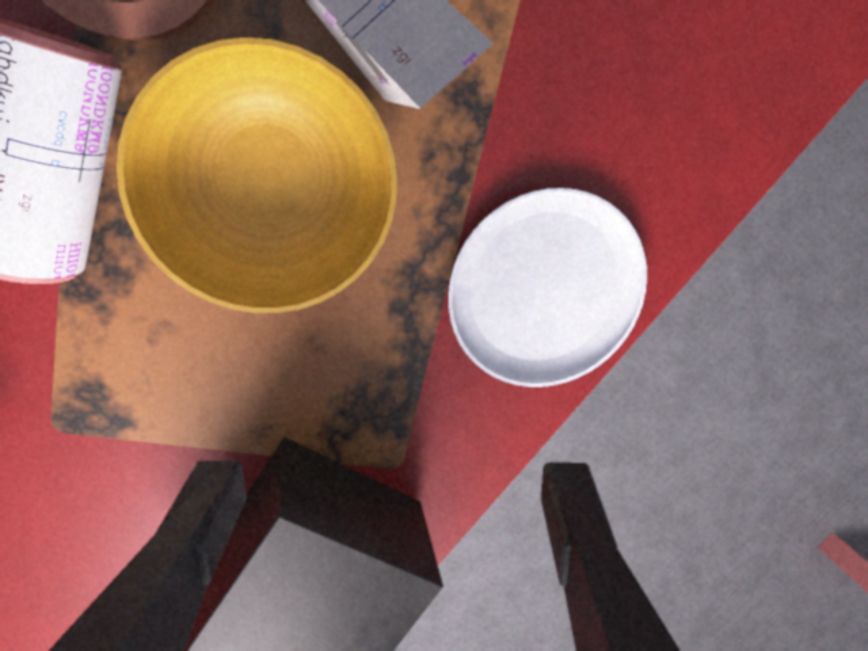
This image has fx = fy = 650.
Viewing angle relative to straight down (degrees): 23
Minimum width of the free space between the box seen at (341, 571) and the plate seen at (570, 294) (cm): 11.8
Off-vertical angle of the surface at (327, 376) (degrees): 90
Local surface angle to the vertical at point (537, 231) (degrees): 90
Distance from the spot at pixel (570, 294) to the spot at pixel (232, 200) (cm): 23.6
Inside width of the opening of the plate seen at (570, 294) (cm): 13.8
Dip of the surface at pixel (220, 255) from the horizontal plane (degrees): 50
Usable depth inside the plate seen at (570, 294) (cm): 0.9
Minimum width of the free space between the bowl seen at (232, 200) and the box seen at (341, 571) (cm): 11.1
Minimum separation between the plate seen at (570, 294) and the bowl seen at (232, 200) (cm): 6.6
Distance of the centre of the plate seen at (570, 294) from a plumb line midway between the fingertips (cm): 15.3
